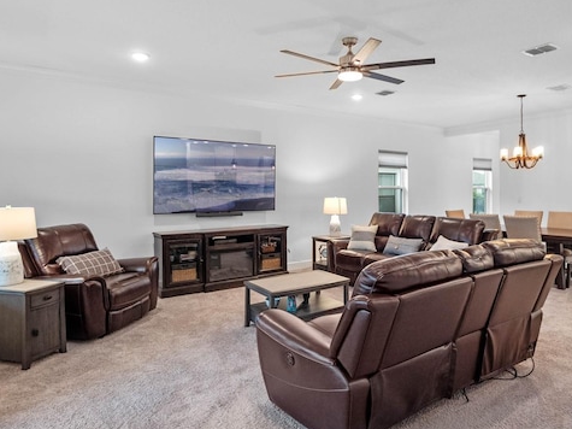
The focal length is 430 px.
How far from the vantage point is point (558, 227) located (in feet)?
20.5

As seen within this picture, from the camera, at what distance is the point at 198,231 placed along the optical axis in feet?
18.5

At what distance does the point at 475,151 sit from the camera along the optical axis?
9430 mm

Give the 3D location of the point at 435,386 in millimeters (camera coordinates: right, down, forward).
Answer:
(866, 987, 2465)

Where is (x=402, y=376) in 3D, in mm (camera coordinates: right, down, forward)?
(617, 845, 2250)

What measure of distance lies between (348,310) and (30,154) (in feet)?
14.8

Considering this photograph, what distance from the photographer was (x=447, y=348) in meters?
2.45

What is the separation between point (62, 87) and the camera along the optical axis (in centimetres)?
516

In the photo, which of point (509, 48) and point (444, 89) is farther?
point (444, 89)

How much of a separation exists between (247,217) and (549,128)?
5.44m

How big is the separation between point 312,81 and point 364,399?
407 centimetres

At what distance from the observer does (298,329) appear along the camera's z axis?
94.0 inches

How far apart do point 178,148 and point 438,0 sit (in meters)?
3.88

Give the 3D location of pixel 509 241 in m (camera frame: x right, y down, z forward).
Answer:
(1.46, 0.18, 2.68)

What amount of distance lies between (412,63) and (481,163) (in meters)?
7.32

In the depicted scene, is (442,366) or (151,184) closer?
(442,366)

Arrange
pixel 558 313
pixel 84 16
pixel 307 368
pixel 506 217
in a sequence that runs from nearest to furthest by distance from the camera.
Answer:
1. pixel 307 368
2. pixel 84 16
3. pixel 558 313
4. pixel 506 217

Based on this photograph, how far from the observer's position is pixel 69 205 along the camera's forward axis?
17.3 ft

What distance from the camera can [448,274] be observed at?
2260mm

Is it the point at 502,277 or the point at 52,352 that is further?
the point at 52,352

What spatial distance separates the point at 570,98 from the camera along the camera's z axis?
19.2 ft

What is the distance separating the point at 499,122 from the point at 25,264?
7.66 metres

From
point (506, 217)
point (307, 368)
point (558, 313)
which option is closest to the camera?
point (307, 368)
